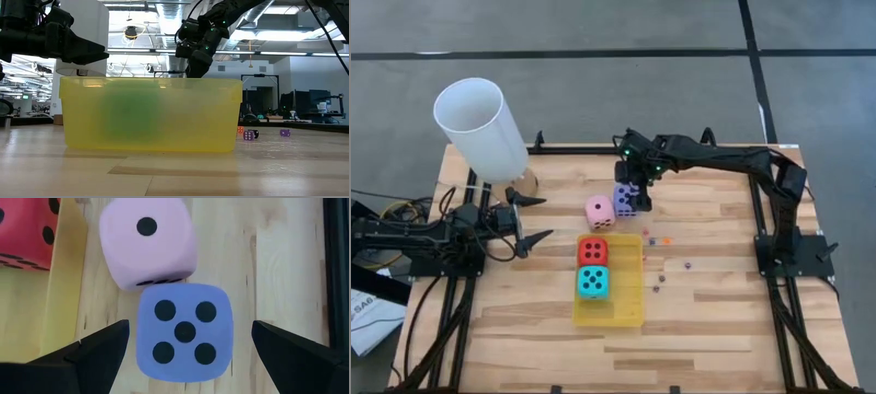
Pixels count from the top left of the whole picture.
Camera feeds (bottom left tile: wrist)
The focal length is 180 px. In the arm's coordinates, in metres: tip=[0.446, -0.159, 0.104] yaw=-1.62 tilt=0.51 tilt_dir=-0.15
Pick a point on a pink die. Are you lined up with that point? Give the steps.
Pink die: at (147, 241)
Going straight down, the gripper lands at: (186, 325)
Error right in the image ≈ -0.031 m
Error up in the image ≈ 0.069 m
Image right, in the arm's axes = (cos(yaw), sin(yaw)) = (cos(-1.62), sin(-1.62)) = (-0.049, -0.999)
Image up, in the arm's axes = (-sin(yaw), cos(yaw)) = (0.999, -0.049)
Move = error right * image right + error up * image up = -0.031 * (-0.049, -0.999) + 0.069 * (0.999, -0.049) = (0.070, 0.028) m
Goal = tip + move = (0.446, -0.159) + (0.070, 0.028) = (0.516, -0.131) m
Distance to move = sqrt(0.070^2 + 0.028^2) = 0.075 m
Lined up (within 0.02 m)? 0.075 >= 0.02, so no
